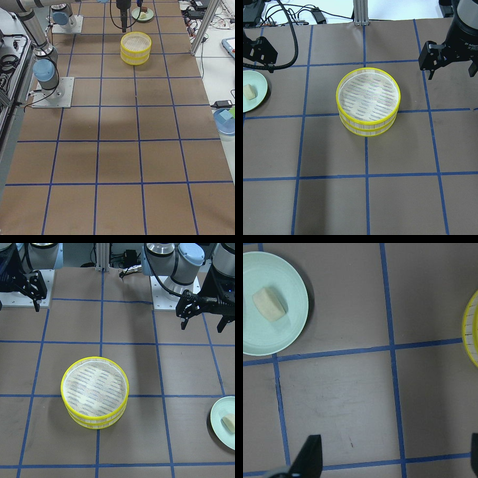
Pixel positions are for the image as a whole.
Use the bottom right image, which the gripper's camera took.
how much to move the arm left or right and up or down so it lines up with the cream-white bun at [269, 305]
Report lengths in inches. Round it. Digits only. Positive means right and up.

-8, 4

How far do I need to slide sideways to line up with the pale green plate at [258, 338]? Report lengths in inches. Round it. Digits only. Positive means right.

-10

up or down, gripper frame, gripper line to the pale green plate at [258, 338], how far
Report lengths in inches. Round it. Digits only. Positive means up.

2

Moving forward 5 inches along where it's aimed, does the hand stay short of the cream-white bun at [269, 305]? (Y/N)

Y.

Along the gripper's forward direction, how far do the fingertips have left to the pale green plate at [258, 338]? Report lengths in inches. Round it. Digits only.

13

